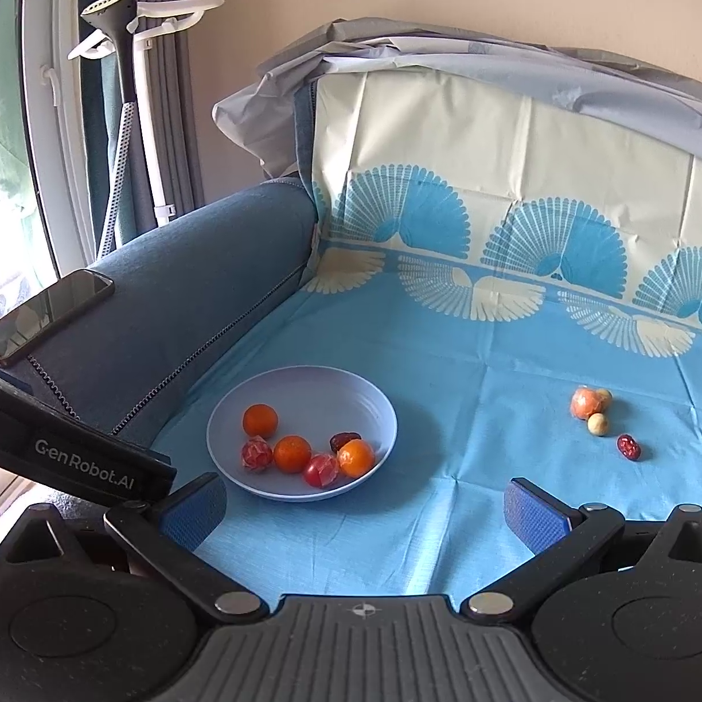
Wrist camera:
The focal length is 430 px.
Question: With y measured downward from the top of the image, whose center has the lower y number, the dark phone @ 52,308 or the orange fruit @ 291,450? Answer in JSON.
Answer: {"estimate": "the dark phone"}

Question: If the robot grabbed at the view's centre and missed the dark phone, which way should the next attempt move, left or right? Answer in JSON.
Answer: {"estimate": "left"}

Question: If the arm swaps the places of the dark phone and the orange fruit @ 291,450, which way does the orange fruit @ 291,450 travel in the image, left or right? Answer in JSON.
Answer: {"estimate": "left"}

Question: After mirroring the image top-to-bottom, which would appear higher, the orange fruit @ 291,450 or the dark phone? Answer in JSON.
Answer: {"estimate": "the orange fruit"}

